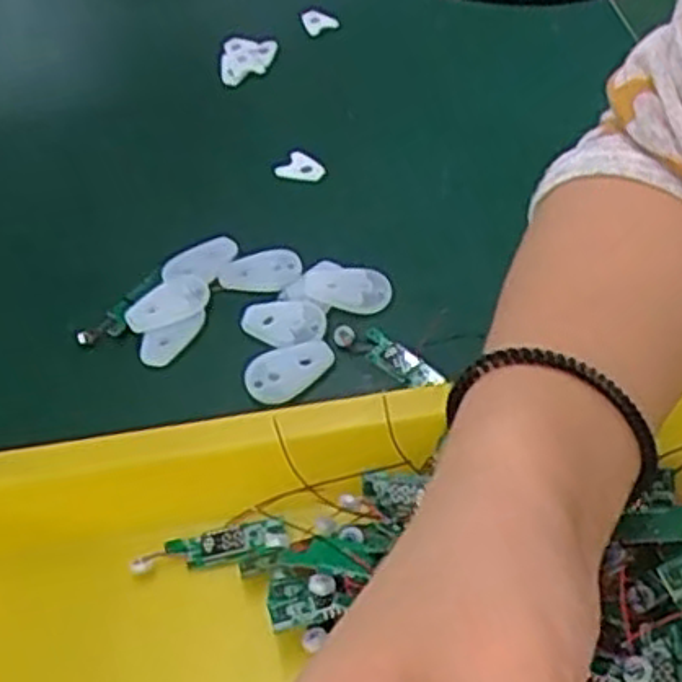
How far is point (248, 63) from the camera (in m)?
0.532
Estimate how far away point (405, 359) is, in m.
0.376
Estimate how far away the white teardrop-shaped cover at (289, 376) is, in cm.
37.5
